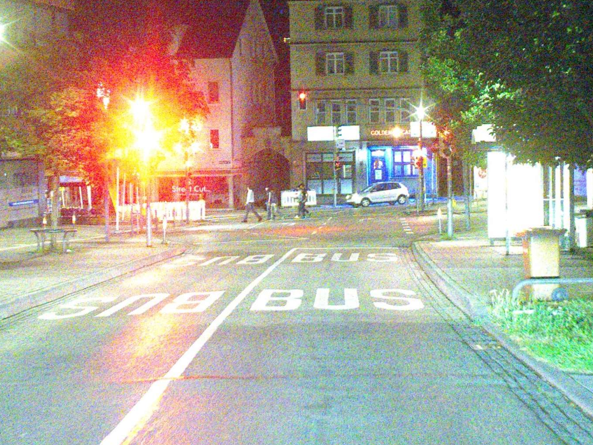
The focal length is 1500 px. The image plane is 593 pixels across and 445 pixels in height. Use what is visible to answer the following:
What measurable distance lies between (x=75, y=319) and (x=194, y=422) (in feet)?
32.3

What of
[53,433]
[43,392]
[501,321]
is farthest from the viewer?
[501,321]

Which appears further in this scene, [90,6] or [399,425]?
[90,6]

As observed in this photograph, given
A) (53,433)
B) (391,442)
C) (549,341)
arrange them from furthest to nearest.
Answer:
(549,341)
(53,433)
(391,442)

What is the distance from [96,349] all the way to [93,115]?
882 inches

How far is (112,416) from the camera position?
35.0 ft

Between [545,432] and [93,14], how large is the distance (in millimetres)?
62464

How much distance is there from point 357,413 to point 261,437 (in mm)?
1178

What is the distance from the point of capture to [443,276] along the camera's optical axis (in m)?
26.5

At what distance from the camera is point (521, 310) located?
17.2 meters

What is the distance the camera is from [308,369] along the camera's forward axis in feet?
43.4

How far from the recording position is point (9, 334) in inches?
722

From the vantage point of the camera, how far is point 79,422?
414 inches

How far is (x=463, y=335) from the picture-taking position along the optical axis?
632 inches

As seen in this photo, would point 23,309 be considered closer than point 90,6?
Yes

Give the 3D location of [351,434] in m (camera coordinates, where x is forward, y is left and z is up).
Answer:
(9.61, -0.35, -1.35)

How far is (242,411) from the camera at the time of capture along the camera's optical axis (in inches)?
427

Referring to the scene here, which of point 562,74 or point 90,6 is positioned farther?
point 90,6

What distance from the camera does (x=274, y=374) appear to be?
13.0m

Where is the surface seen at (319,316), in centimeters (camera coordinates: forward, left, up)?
(1863, -28, -116)

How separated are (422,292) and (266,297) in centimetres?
253

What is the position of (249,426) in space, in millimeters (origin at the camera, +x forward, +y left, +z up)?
(10009, 309, -1344)

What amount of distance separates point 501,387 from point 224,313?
792 cm
